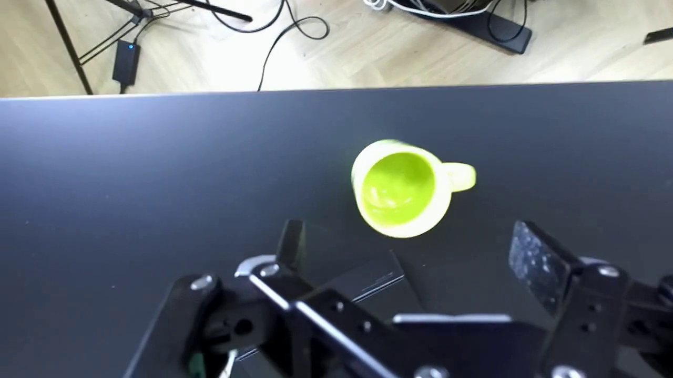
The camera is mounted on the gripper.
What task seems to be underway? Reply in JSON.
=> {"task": "reaching for a mug on a table, possibly to pick it up"}
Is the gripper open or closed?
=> It's open.
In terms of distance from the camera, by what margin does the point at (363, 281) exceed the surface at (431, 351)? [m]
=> 0.352 m, approximately.
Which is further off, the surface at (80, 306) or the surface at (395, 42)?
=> The surface at (395, 42).
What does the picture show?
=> A robot gripper over a dark tabletop with a yellow-green mug on it, and cables on a wooden floor beyond.
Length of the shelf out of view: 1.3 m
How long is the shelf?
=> 1.3 m
